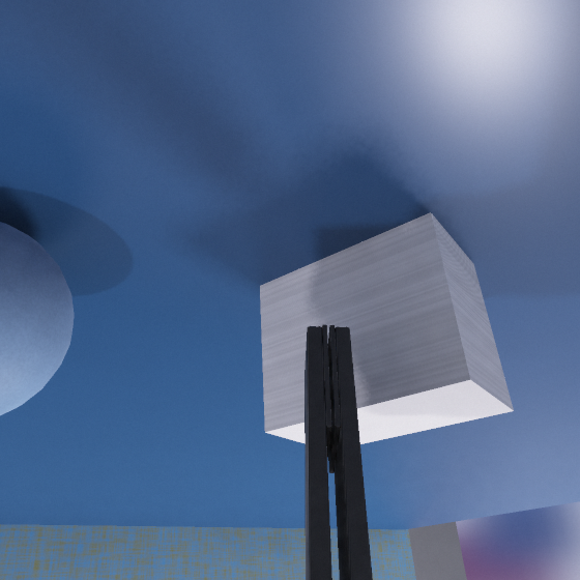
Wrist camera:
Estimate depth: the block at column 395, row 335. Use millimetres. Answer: 154 millimetres
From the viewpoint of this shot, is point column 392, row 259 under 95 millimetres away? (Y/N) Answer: N
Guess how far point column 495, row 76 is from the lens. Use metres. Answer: 0.120 metres
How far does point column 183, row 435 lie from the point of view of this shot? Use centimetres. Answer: 36.8 centimetres
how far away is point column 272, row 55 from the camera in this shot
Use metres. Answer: 0.112 metres
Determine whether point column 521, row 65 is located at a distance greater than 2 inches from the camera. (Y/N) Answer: Y
